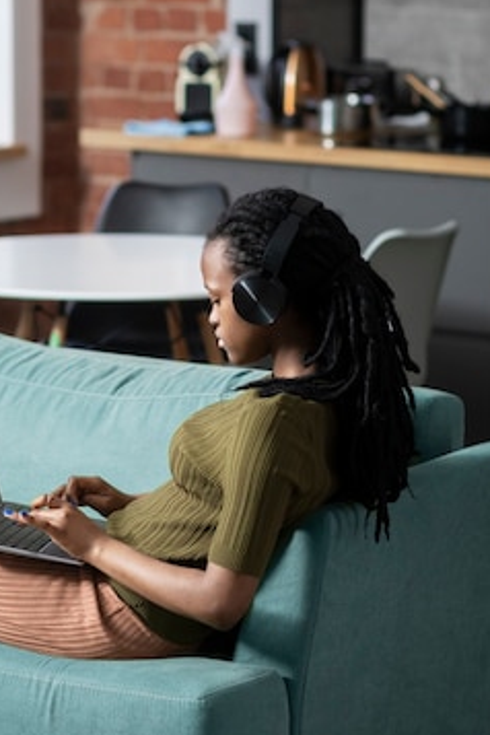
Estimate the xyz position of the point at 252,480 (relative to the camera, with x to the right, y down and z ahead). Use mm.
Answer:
(10, 153, 4112)

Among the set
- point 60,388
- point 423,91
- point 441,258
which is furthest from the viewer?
point 423,91

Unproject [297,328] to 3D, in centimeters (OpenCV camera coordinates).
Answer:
(8, -6, 435)

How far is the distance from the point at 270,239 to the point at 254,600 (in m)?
0.51

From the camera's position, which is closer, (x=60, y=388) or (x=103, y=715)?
(x=103, y=715)

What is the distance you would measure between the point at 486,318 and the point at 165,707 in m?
3.62

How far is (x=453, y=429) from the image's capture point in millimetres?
4778

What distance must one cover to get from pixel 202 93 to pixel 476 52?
0.81 meters

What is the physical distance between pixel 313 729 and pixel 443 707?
423 millimetres

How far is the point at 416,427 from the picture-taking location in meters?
4.74

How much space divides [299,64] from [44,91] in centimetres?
128

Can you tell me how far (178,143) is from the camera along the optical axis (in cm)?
826

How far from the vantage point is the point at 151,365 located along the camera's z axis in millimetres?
5005

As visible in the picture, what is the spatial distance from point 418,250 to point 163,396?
2006 mm

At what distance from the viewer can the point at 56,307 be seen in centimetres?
747

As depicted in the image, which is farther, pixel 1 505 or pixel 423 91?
pixel 423 91

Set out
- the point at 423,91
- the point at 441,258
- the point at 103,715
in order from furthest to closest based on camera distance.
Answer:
the point at 423,91, the point at 441,258, the point at 103,715

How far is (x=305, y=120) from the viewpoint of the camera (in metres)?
8.53

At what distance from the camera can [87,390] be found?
4958 millimetres

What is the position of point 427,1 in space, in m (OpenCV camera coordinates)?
(0.53, -1.06, 8.79)

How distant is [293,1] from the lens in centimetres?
874

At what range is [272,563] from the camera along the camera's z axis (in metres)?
4.26

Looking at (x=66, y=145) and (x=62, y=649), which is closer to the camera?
(x=62, y=649)
